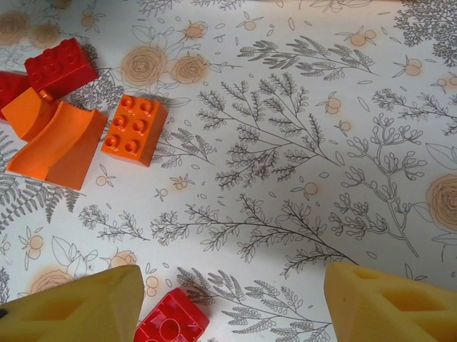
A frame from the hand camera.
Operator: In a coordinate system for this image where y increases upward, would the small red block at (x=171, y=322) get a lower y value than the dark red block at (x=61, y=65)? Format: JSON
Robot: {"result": "yes"}
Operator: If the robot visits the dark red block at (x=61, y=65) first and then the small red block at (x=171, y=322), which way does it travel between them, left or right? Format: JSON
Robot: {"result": "right"}
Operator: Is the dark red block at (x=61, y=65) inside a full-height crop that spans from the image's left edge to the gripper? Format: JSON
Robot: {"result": "yes"}
